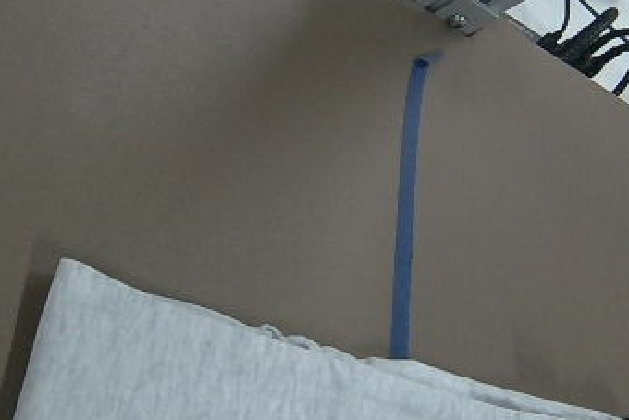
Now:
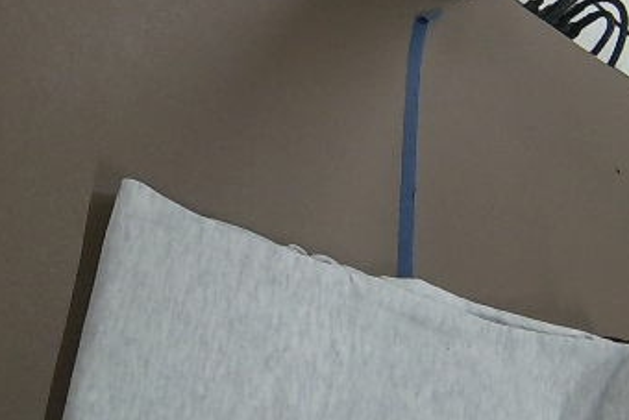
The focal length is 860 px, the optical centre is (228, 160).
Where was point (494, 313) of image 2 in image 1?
[502, 395]
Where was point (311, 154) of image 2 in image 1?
[290, 219]
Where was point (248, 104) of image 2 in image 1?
[217, 165]
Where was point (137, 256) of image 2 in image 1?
[76, 349]
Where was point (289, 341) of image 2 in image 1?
out of view
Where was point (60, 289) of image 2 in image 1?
out of view
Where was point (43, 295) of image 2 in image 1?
out of view
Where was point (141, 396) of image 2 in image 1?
out of view
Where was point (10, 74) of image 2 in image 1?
out of view
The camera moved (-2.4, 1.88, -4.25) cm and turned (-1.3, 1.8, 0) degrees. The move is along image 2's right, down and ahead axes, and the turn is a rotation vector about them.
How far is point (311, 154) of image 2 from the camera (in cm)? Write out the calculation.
In image 1: (290, 219)
Lens distortion: small
With the camera's turn undone = (290, 219) rotated by (1.3, -1.8, 0) degrees = (263, 199)
Parallax in x = 263 - 311 = -48 px
Pixels from centre = 263 - 228 = 35 px
Depth = (focal length * move right - pixels from centre * move ahead) / parallax = (860 * (-2.4) - 35 * (-4.25)) / (-48) = (-2064 - (-148.75)) / (-48) = -1915.25 / (-48) = 39.9 cm
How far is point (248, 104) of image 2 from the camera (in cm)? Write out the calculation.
In image 1: (217, 165)
Lens distortion: small
With the camera's turn undone = (217, 165) rotated by (1.3, -1.8, 0) degrees = (190, 145)
Parallax in x = 190 - 248 = -58 px
Pixels from centre = 190 - 228 = -38 px
Depth = (focal length * move right - pixels from centre * move ahead) / parallax = (860 * (-2.4) - (-38) * (-4.25)) / (-58) = (-2064 - 161.5) / (-58) = -2225.5 / (-58) = 38.4 cm
